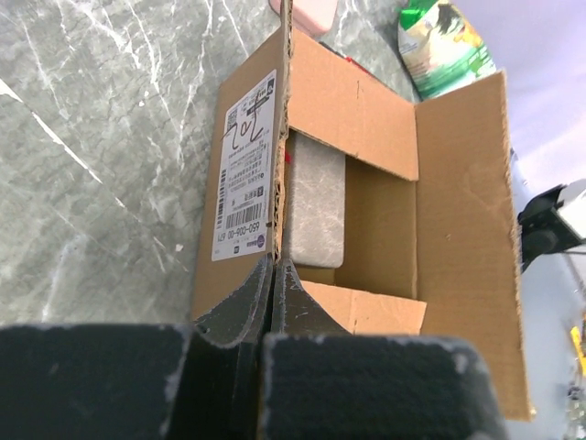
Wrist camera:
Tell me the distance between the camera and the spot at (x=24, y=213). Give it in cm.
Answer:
23.5 cm.
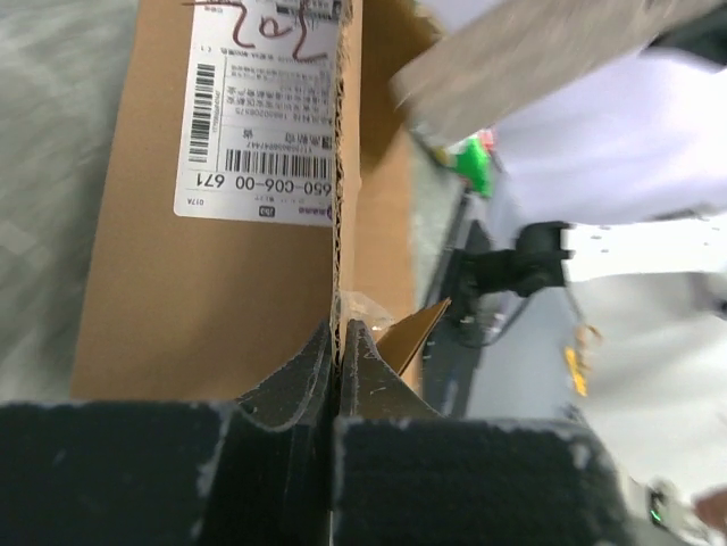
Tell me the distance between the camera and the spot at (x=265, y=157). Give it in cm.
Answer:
15.8 cm.
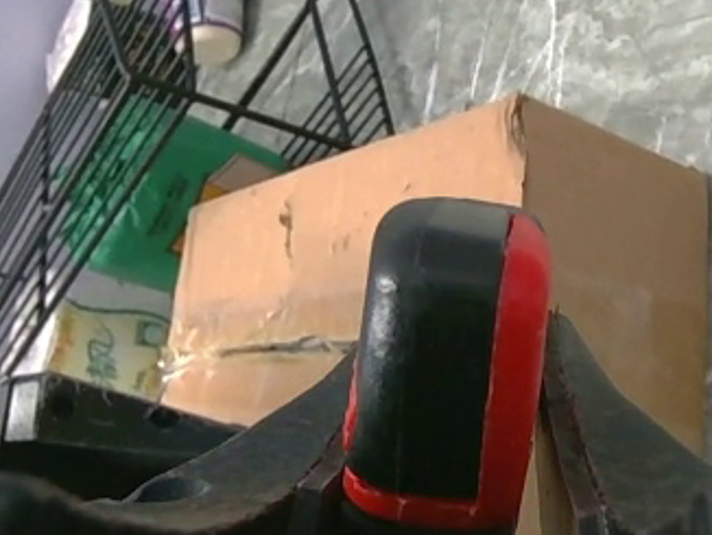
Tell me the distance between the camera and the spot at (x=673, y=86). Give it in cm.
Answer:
35.4 cm.
